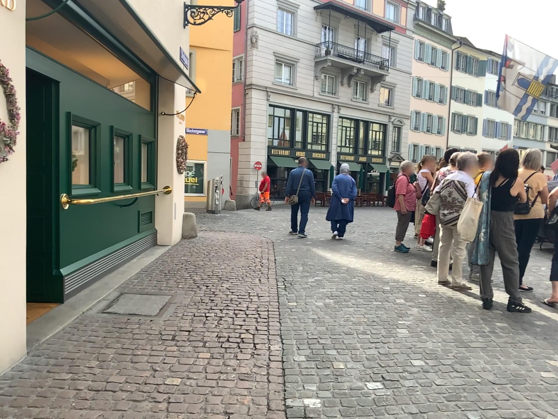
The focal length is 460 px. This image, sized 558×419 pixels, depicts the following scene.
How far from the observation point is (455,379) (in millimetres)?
2979

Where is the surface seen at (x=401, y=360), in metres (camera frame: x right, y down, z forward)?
(0.90, 1.07, 3.30)

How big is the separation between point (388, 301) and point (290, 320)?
118cm

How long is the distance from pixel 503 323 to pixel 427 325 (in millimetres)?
716

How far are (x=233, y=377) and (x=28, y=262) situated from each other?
7.68 feet

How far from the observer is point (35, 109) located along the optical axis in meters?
4.03

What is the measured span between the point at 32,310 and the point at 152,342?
1.32m

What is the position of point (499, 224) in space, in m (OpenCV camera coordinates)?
(2.21, 0.15, 4.56)

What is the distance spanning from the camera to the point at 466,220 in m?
4.86

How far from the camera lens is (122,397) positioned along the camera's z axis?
267 centimetres

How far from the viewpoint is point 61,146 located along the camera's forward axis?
14.0ft

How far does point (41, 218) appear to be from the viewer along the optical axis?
4.22 m

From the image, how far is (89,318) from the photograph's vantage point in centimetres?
401

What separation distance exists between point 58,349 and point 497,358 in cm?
315

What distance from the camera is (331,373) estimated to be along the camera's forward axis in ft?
10.2

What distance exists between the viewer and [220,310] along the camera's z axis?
176 inches

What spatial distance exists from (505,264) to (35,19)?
4.51 m

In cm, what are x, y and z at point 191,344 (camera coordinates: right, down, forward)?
(-63, 103, 355)
